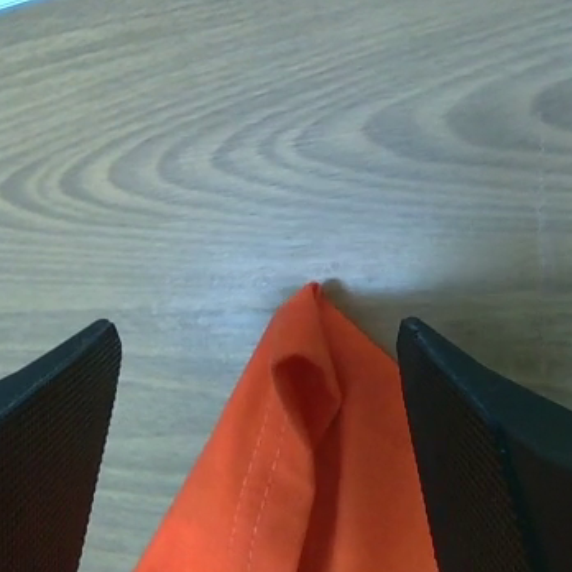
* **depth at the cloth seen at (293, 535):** 16 centimeters.
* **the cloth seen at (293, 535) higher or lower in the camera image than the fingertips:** Lower.
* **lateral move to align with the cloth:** 1 centimeter to the right.
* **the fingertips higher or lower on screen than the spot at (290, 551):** Higher.
